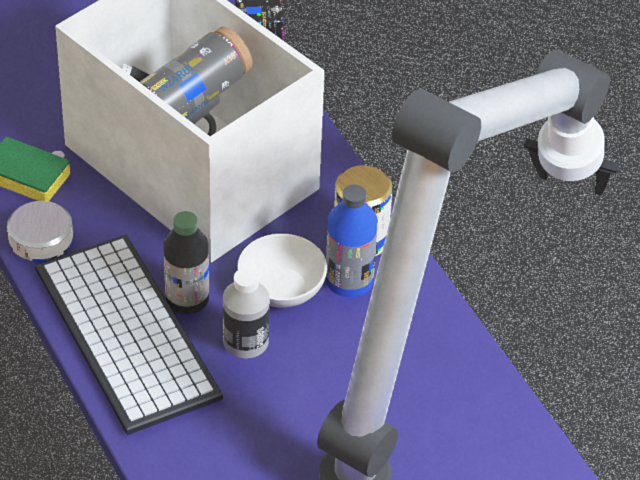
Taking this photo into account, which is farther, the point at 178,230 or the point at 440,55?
the point at 440,55

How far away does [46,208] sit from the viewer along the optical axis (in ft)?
9.299

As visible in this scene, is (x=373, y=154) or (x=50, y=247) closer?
(x=50, y=247)

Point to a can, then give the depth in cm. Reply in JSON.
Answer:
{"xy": [40, 231], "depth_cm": 280.6}

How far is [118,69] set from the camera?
275.1cm

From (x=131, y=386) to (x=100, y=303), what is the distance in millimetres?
144

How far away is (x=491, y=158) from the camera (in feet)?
14.014

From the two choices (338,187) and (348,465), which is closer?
(348,465)

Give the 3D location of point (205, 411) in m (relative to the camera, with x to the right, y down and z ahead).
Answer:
(-0.142, 0.213, 2.656)

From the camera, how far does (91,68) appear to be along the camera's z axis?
279.1 centimetres

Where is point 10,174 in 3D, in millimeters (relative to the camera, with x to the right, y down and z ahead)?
(-418, -88, 2885)

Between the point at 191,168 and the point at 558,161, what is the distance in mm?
467

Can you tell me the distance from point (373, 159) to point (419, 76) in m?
0.265

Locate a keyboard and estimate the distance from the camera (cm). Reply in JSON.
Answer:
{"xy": [128, 334], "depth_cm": 271.5}

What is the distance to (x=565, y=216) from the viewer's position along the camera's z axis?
4169 millimetres

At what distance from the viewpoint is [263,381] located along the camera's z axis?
105.95 inches

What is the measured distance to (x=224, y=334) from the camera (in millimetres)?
2709

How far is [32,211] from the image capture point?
111.41 inches

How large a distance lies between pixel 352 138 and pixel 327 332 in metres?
1.584
